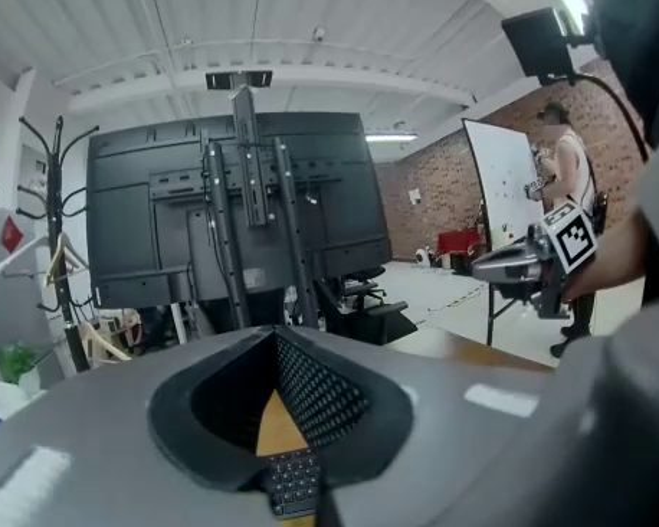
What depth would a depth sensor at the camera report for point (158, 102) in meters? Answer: 1.43 metres
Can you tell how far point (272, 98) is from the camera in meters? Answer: 2.05 metres
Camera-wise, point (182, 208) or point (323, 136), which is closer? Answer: point (182, 208)
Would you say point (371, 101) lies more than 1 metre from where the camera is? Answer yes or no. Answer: yes
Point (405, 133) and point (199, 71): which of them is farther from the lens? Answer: point (405, 133)
